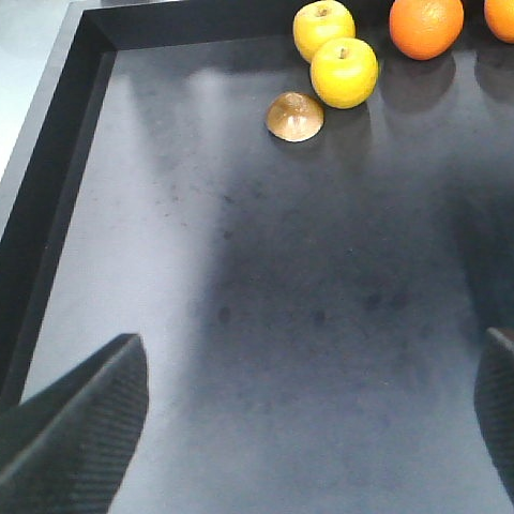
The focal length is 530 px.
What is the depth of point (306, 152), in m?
0.617
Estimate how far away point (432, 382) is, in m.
0.454
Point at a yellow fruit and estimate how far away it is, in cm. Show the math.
Location: (344, 66)
Edges: (344, 38), (344, 108)
Size in the image = 108 − 38 = 70 px
Actual size ≈ 8.1 cm
Depth = focal length × actual size ÷ size in the image = 530 × 8.1 ÷ 70 = 61.3 cm
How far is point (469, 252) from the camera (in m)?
0.525
